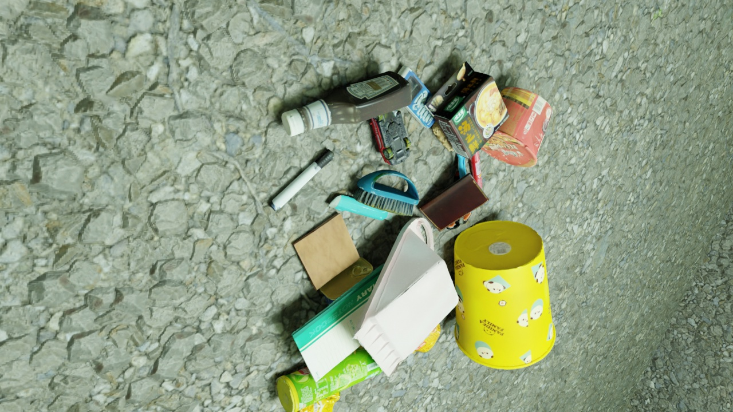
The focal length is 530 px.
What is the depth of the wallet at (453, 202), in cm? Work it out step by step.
Edge pixels: (429, 220), (479, 186)
Real span across the view ~ 12.2 cm
Apparent span = sqrt((479 - 429)**2 + (220 - 186)**2) = 60 px
Distance = focal length * real span / apparent span = 530 * 12.2 / 60 = 107.8 cm
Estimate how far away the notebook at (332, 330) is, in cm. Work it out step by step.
Edge pixels: (292, 336), (383, 266)
Real span across the view ~ 21.0 cm
Apparent span = sqrt((383 - 292)**2 + (336 - 266)**2) = 115 px
Distance = focal length * real span / apparent span = 530 * 21.0 / 115 = 96.8 cm
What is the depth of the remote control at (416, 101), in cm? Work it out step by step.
Edge pixels: (410, 68), (425, 126)
Real span across the view ~ 10.3 cm
Apparent span = sqrt((425 - 410)**2 + (126 - 68)**2) = 60 px
Distance = focal length * real span / apparent span = 530 * 10.3 / 60 = 91.0 cm
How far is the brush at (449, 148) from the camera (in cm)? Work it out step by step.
Edge pixels: (435, 122), (466, 174)
Real span across the view ~ 11.7 cm
Apparent span = sqrt((466 - 435)**2 + (174 - 122)**2) = 61 px
Distance = focal length * real span / apparent span = 530 * 11.7 / 61 = 101.7 cm
